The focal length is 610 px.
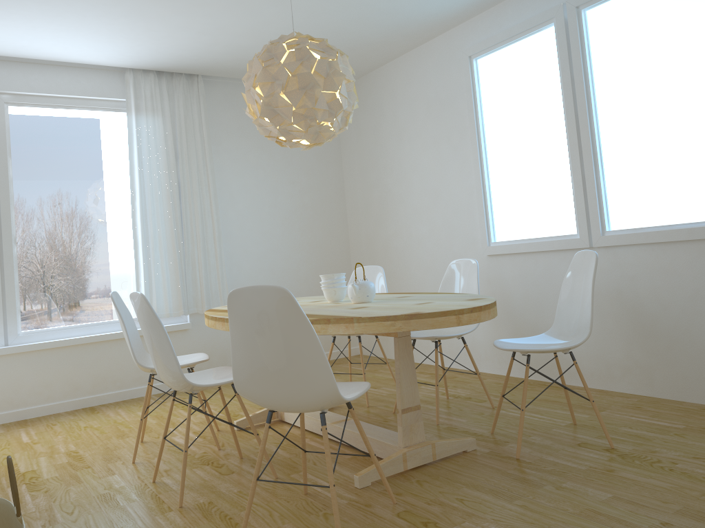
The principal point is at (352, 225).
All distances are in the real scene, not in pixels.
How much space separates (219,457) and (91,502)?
2.18 ft

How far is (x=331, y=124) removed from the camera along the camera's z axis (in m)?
3.23

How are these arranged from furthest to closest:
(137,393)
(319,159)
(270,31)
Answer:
(319,159), (137,393), (270,31)

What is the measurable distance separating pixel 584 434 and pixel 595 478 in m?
0.59

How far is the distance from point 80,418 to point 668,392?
387 cm

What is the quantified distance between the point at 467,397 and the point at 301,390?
2181mm

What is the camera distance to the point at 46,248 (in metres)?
4.75

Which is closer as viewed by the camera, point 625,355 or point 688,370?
point 688,370

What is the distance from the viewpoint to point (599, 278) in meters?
3.82

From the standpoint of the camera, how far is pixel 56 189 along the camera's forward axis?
15.9 feet

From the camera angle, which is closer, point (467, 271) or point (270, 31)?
point (467, 271)

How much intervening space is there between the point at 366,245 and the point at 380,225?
0.31 meters

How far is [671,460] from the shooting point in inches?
100

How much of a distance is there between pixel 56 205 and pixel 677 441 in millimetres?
4487

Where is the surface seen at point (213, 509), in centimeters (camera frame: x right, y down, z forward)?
(-56, 115, 247)

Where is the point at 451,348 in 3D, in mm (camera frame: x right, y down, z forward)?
(814, 1004, 4983)

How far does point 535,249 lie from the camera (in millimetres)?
4164

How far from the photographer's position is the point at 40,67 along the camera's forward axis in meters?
4.77

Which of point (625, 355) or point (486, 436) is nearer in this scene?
point (486, 436)

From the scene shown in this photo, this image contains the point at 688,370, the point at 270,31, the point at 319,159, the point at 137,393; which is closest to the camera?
the point at 688,370

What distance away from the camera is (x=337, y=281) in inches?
134

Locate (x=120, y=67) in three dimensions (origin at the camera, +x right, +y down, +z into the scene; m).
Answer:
(-1.94, -1.32, 5.10)

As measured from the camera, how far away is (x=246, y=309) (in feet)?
6.79
